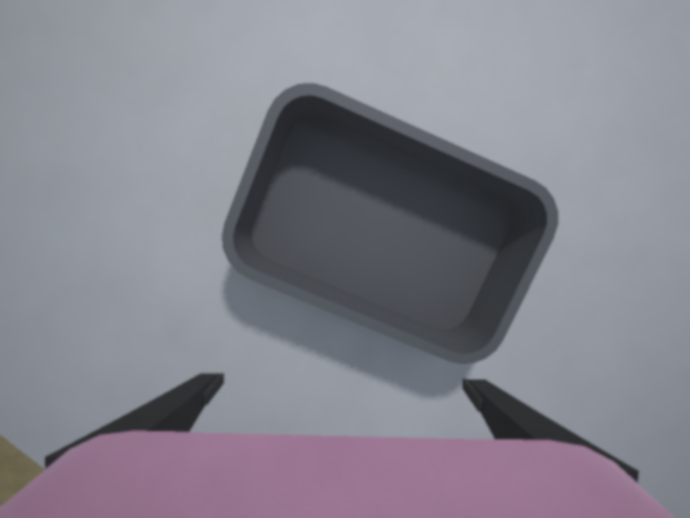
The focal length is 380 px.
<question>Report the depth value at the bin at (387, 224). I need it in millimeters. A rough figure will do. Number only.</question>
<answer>305</answer>
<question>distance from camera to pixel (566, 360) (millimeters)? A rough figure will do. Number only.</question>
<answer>324</answer>
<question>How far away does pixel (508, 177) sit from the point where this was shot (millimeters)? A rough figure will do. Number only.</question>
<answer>247</answer>
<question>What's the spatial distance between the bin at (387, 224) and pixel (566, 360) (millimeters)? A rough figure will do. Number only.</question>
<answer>195</answer>
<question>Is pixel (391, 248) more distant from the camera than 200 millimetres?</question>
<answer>yes</answer>
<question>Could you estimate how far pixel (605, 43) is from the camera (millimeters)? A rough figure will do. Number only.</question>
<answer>292</answer>
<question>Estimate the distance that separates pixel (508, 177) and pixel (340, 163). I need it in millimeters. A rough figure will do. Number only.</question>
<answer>124</answer>
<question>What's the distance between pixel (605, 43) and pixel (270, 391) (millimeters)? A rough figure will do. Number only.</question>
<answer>389</answer>
